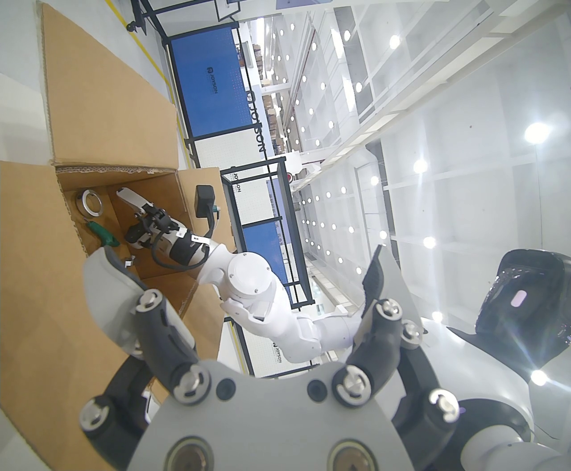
**Question:** Between the spot at pixel [247, 350] and the green-handled hex key at [102, 233], which is at greater depth?
(A) the spot at pixel [247, 350] (B) the green-handled hex key at [102, 233]
**Answer:** (A) the spot at pixel [247, 350]

**Question:** Using depth, how far is the spot at pixel [337, 97] from the green-handled hex key at [102, 233]?
(A) 5.7 m (B) 10.5 m
**Answer:** (A) 5.7 m

**Question:** Judging by depth only, is the spot at pixel [418, 289] nearer to the viewer than the spot at pixel [494, 89]?
(A) Yes (B) No
**Answer:** (B) No

**Question:** In three-dimensional space, how far apart are the spot at pixel [448, 58] and the spot at pixel [113, 324]?
(A) 3.1 m (B) 4.7 m
**Answer:** (B) 4.7 m

**Question:** Calculate the distance from the spot at pixel [247, 350] to the spot at pixel [494, 89].
(A) 1.3 m (B) 11.4 m (C) 5.5 m (D) 2.6 m
**Answer:** (C) 5.5 m

**Question:** I need to know: is the spot at pixel [113, 324] over 0.2 m from the camera?
(A) No (B) Yes
**Answer:** (A) No

